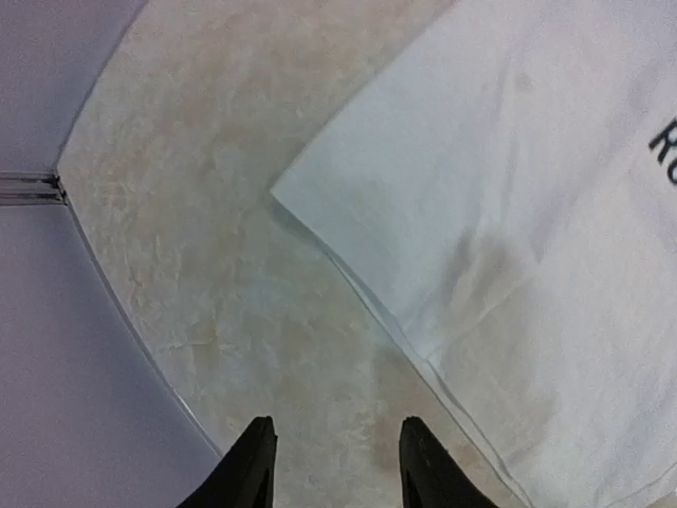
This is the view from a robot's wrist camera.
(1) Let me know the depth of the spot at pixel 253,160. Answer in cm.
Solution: 23.0
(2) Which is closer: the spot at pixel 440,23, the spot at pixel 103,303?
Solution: spot at pixel 440,23
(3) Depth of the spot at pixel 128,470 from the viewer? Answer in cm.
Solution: 24.1
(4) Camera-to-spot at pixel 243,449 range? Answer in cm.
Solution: 7.0
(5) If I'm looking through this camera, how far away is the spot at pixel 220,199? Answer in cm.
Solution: 24.3
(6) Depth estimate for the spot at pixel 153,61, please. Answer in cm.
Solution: 26.1
